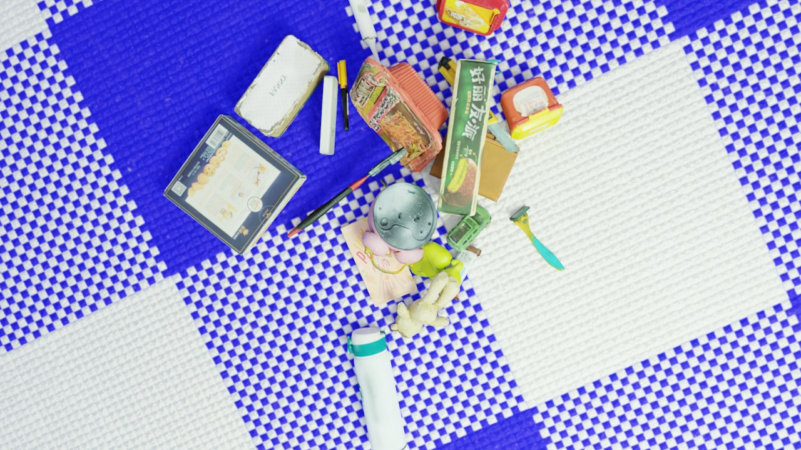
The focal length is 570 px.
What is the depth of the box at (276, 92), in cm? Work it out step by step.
Endpoints: (310, 47), (253, 126)
Physical span ≈ 17.1 cm
Apparent span = √((310 − 253)² + (126 − 47)²) = 97 px
Distance = focal length × physical span / apparent span = 570 × 17.1 / 97 = 100.5 cm
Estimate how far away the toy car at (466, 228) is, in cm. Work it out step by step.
Endpoints: (487, 210), (451, 246)
Physical span ≈ 9.0 cm
Apparent span = √((487 − 451)² + (246 − 210)²) = 51 px
Distance = focal length × physical span / apparent span = 570 × 9.0 / 51 = 100.6 cm
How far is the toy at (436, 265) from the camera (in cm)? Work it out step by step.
Endpoints: (409, 265), (461, 274)
Physical span ≈ 9.3 cm
Apparent span = √((461 − 409)² + (274 − 265)²) = 53 px
Distance = focal length × physical span / apparent span = 570 × 9.3 / 53 = 100.0 cm
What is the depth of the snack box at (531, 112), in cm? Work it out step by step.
Endpoints: (509, 128), (561, 104)
Physical span ≈ 9.8 cm
Apparent span = √((561 − 509)² + (128 − 104)²) = 57 px
Distance = focal length × physical span / apparent span = 570 × 9.8 / 57 = 98.0 cm
